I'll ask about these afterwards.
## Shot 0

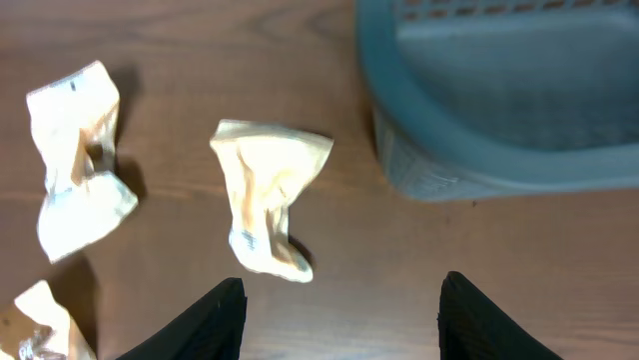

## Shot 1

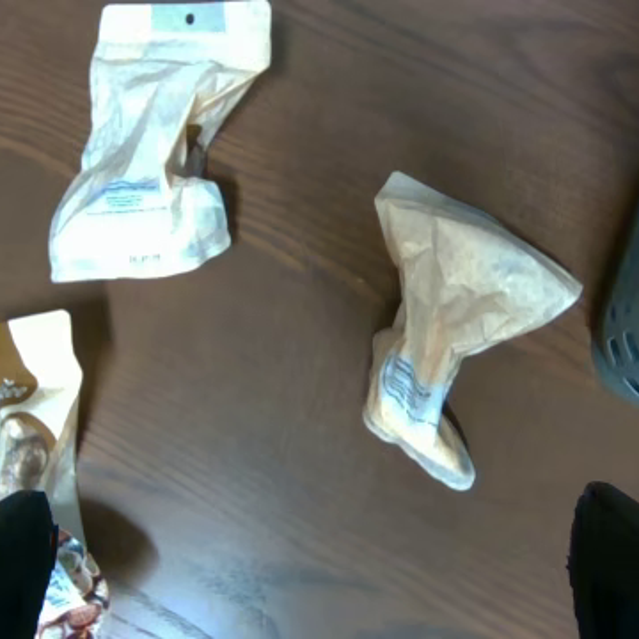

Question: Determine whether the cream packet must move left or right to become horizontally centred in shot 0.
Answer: right

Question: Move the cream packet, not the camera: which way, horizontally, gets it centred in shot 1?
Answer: left

